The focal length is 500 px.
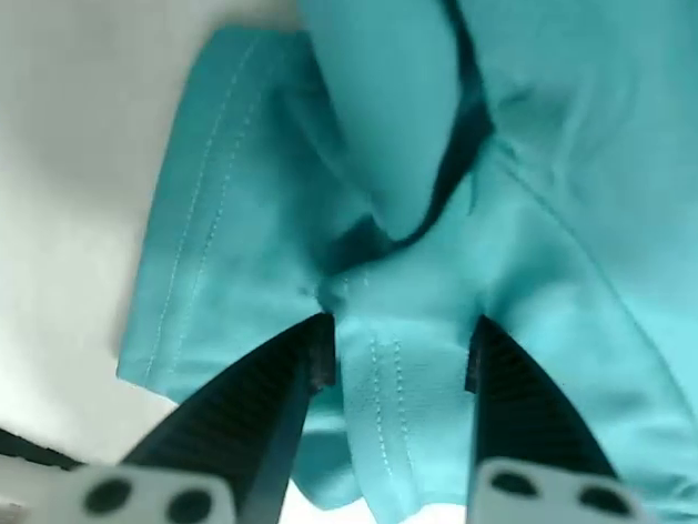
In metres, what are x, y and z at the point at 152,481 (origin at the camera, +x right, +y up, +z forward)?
(-0.029, -0.032, 0.074)

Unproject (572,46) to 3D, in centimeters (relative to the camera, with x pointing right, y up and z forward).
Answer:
(4.2, 4.0, 9.3)

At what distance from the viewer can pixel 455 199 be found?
112 mm

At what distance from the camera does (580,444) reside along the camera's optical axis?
0.274ft

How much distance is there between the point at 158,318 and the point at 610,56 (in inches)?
5.13

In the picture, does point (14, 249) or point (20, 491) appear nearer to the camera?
point (14, 249)

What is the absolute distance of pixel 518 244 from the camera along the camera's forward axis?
0.117 metres

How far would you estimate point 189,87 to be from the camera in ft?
0.363

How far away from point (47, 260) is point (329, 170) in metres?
0.090

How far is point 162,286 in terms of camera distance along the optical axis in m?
0.141

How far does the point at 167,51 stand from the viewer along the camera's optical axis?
10.7 centimetres

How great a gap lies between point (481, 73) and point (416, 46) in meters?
0.014

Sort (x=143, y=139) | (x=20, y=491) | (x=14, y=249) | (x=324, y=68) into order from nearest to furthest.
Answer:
(x=324, y=68) → (x=143, y=139) → (x=14, y=249) → (x=20, y=491)

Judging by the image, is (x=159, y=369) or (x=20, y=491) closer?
(x=159, y=369)

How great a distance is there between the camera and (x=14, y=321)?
0.162 m

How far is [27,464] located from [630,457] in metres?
0.221

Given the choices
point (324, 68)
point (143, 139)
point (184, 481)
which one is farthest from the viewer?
point (143, 139)

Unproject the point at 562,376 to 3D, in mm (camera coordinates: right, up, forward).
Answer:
(58, -31, 136)

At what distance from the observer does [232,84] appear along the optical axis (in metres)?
0.109

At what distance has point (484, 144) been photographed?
4.17 inches

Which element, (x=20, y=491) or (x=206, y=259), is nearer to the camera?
(x=206, y=259)

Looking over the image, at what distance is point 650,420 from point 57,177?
173mm

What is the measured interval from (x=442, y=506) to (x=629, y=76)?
15.2cm
